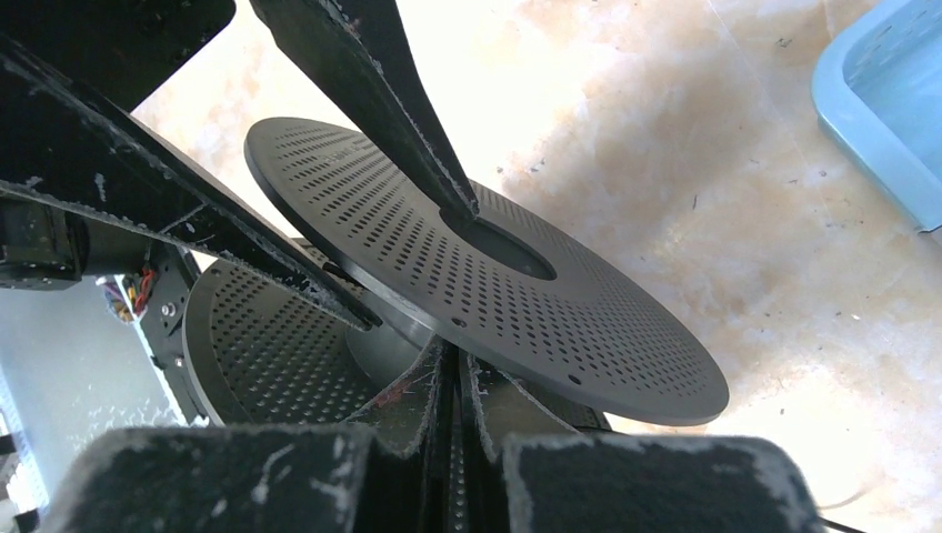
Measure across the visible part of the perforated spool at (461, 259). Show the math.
True size ~ 15.3 cm
Opposite edges: (246, 137), (722, 409)
Size in pixels = sqrt((722 - 246)**2 + (409 - 137)**2) = 548 px
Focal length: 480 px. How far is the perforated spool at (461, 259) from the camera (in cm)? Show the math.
Distance = focal length * true size / size in pixels = 480 * 15.3 / 548 = 13.4 cm
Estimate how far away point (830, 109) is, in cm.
15.4
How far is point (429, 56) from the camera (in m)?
0.33
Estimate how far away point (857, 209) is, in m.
0.22
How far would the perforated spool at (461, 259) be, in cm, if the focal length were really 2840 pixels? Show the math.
Distance = focal length * true size / size in pixels = 2840 * 15.3 / 548 = 79.3 cm
